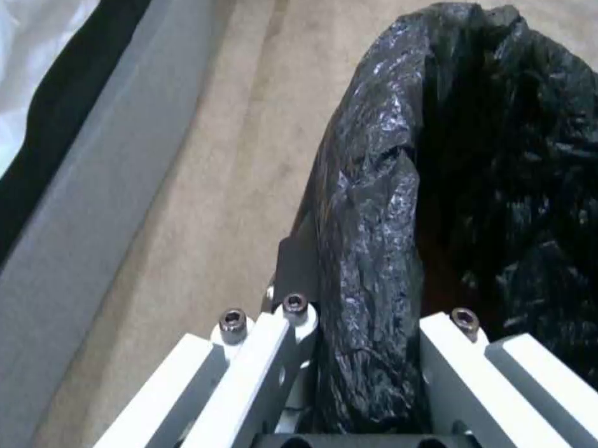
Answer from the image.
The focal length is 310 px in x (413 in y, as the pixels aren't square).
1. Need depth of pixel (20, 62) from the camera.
about 31.1 cm
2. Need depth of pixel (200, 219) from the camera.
about 59.3 cm
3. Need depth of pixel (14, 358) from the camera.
about 38.4 cm
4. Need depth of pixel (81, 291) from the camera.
about 47.2 cm
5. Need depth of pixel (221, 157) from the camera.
about 66.3 cm
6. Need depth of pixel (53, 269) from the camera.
about 41.8 cm
